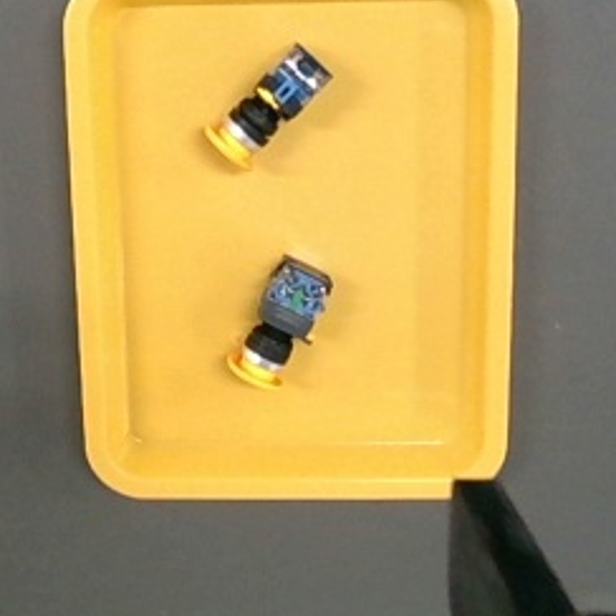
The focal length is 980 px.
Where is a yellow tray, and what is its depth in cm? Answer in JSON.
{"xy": [390, 185], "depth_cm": 61.0}
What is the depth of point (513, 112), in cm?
57.8
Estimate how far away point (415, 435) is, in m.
0.636
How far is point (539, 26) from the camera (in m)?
0.591
